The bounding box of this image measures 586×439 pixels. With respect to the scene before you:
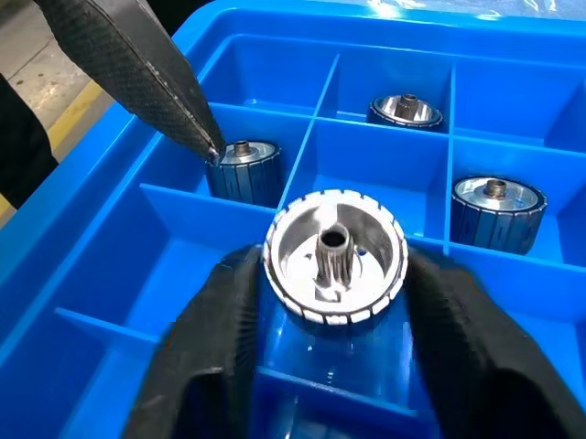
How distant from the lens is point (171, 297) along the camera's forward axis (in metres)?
0.14

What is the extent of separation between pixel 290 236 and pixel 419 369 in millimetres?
44

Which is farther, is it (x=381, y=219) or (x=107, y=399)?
(x=107, y=399)

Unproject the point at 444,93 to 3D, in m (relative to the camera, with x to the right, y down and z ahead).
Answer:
(0.070, -0.057, 0.161)

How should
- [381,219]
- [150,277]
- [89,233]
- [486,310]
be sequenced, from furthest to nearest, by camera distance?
[150,277] → [89,233] → [381,219] → [486,310]

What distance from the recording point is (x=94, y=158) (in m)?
0.12

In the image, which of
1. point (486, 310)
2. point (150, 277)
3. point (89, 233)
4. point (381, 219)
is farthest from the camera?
point (150, 277)

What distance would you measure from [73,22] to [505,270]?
0.430 ft

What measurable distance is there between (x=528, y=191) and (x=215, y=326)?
0.12m

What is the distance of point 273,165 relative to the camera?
0.477 ft

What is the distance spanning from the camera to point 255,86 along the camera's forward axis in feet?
0.62

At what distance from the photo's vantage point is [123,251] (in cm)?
12.3

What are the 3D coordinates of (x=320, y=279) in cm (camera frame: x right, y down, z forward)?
(0.8, 1.4, 8.6)

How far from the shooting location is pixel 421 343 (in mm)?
84

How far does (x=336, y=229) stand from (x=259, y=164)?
0.207ft

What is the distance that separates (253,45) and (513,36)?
0.371 ft

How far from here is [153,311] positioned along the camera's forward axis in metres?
0.13

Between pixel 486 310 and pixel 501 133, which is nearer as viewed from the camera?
pixel 486 310

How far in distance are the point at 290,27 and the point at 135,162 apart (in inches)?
3.75

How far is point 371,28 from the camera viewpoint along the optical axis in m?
0.16

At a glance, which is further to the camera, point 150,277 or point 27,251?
point 150,277

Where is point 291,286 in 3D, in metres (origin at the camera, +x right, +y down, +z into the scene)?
(0.001, 0.016, 0.085)

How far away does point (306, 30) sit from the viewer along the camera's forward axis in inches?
6.48
